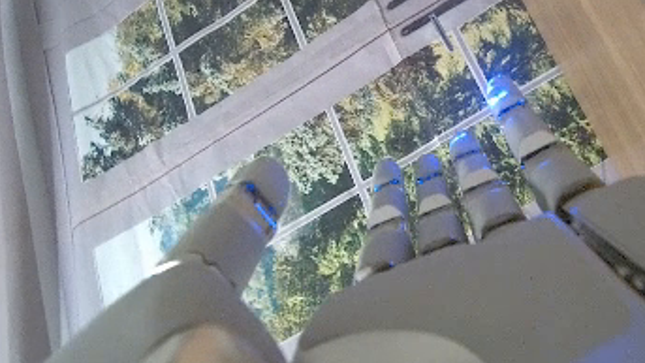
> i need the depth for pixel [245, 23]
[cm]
69 centimetres.
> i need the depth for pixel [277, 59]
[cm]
65 centimetres.
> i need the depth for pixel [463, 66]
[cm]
52 centimetres.
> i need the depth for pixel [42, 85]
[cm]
86 centimetres.
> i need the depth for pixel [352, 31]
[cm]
60 centimetres.
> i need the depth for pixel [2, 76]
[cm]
88 centimetres.
